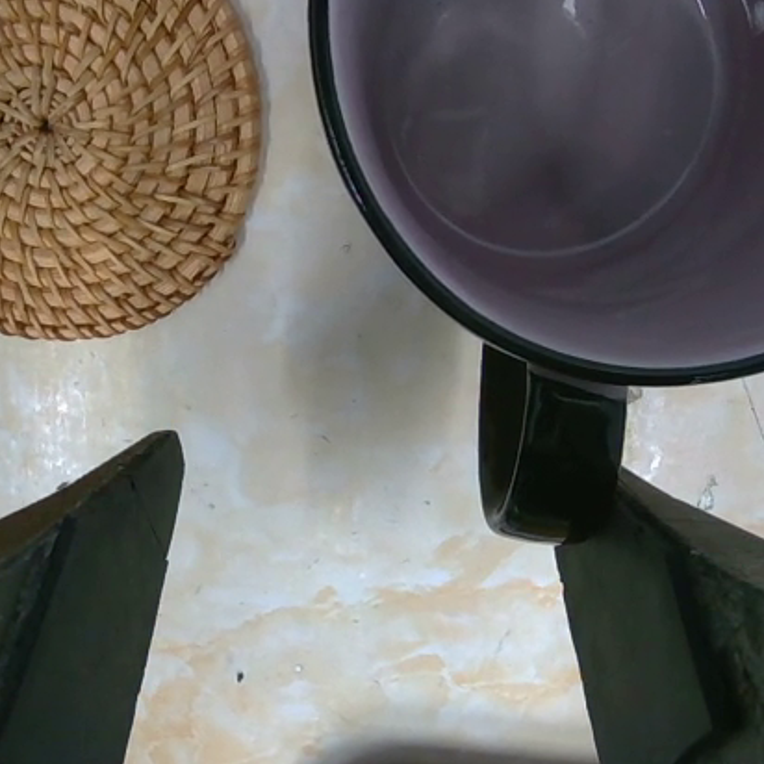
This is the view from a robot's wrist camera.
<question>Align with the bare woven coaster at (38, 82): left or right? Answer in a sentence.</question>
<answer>The lateral correction needed for the bare woven coaster at (38, 82) is to the left.</answer>
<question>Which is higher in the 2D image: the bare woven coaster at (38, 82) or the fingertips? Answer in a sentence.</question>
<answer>The bare woven coaster at (38, 82) is higher in the 2D image.</answer>
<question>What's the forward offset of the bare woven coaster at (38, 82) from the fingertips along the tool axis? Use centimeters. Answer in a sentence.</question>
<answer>The approach depth from the fingertips to the bare woven coaster at (38, 82) is about 7.6cm.</answer>
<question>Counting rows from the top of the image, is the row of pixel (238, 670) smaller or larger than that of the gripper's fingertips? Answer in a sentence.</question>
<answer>The row number is larger for pixel (238, 670).</answer>
